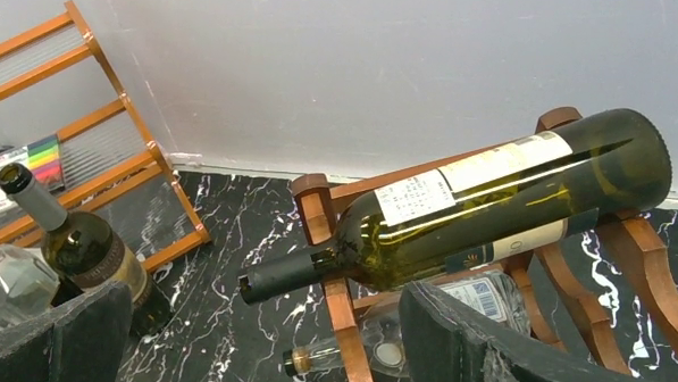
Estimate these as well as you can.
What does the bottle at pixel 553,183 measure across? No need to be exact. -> 7 cm
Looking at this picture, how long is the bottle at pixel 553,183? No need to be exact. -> 29 cm
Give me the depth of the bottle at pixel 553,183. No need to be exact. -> 31 cm
